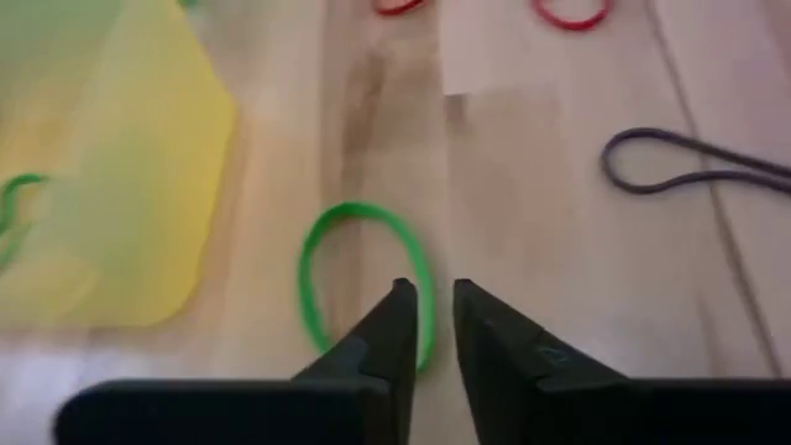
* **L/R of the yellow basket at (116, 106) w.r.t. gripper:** left
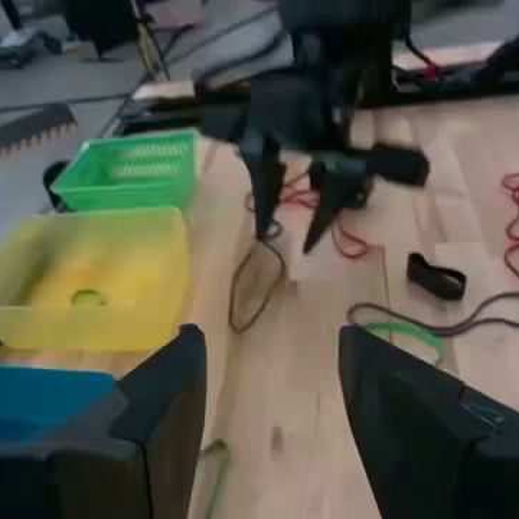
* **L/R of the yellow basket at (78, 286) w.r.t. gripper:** left
